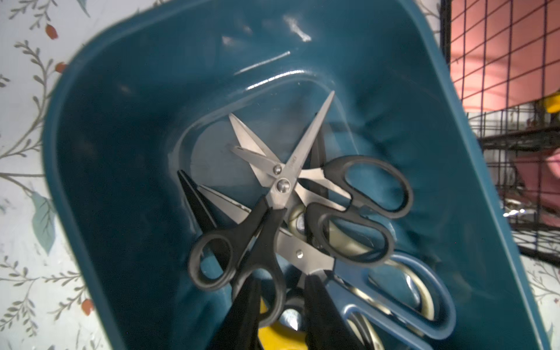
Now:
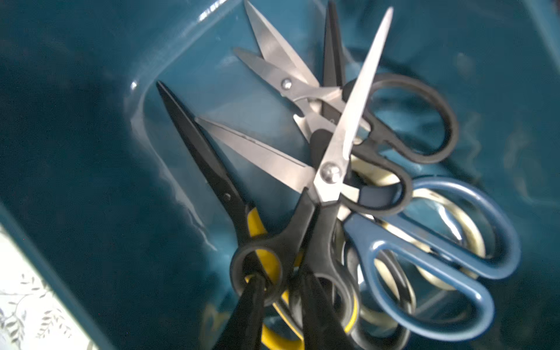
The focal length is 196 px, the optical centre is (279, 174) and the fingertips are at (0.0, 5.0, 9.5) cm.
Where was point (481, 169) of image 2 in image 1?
[440, 255]
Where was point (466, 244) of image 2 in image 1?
[420, 309]
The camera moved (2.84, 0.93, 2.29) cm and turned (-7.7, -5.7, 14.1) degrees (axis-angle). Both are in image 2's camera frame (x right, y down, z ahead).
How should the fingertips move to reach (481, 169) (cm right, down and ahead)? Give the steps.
In image 1: (440, 255)
Lens distortion: small, but non-square pixels can throw off triangulation
Depth ≈ 9.3 cm
Right of the camera = (x - centre x) · depth / focal length = (481 - 279) · 9.3 / 196 = 9.6 cm
Down from the camera = (y - centre y) · depth / focal length = (169 - 174) · 9.3 / 196 = -0.2 cm
From the fingertips = (right, down, depth) - fingertips = (9.6, -0.2, 9.3) - (0.0, 5.0, 9.5) = (9.6, -5.2, -0.2) cm
Between the fingers? no
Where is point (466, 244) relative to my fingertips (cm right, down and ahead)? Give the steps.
In image 1: (420, 309)
Lens distortion: small
Corrected for the turn = (420, 309) rotated by (7.7, 5.7, -14.1) degrees = (467, 243)
Parallax in x = 467 - 466 = 1 px, too small to triangulate
Depth ≈ 10.8 cm
Right of the camera ≈ 10.3 cm
Down from the camera ≈ 3.6 cm
From the fingertips = (right, down, depth) - fingertips = (10.3, 3.6, 10.8) - (0.0, 5.0, 9.5) = (10.3, -1.4, 1.3) cm
Between the fingers? no
